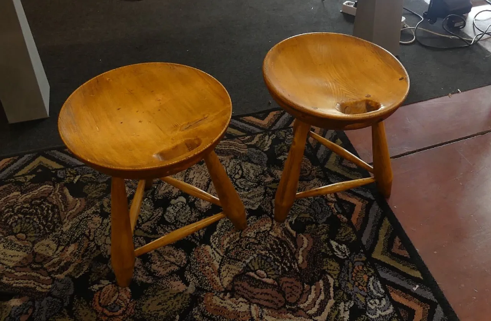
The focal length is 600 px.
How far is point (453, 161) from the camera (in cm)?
171.2
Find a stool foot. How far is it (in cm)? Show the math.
Pixel: (121, 234)
Edge pixels: (117, 178), (124, 286)
Size in the image = √((124 - 117)² + (286 - 178)²) = 108 px
Actual size ≈ 23.8 cm
Distance from the camera = focal length × actual size / size in the image = 600 × 23.8 / 108 = 132.2 cm
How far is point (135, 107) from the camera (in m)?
1.28
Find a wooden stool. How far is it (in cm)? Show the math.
Pixel: (150, 143)
Edge pixels: (138, 65), (166, 244)
Size in the image = √((166 - 138)² + (244 - 65)²) = 181 px
Actual size ≈ 38.2 cm
Distance from the camera = focal length × actual size / size in the image = 600 × 38.2 / 181 = 126.6 cm
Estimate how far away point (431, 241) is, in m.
1.50
